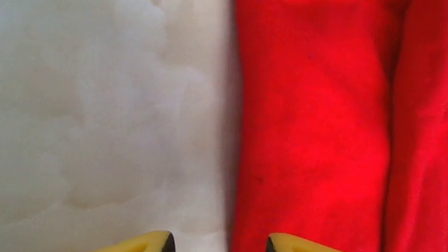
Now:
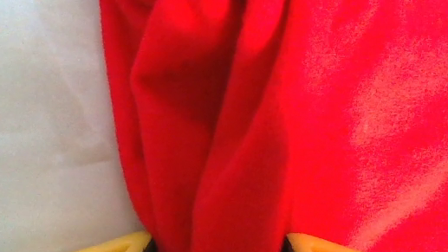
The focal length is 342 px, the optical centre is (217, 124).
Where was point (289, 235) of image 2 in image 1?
on the gripper
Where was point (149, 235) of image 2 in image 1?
on the gripper
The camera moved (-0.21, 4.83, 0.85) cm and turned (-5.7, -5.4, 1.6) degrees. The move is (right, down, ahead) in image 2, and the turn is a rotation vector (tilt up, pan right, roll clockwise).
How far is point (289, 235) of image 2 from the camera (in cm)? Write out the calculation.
Match in image 1: it moves with the camera, so can't triangulate
Estimated depth ~ 8.8 cm
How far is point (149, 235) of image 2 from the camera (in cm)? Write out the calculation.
Match in image 1: it moves with the camera, so can't triangulate
Estimated depth ~ 8.6 cm
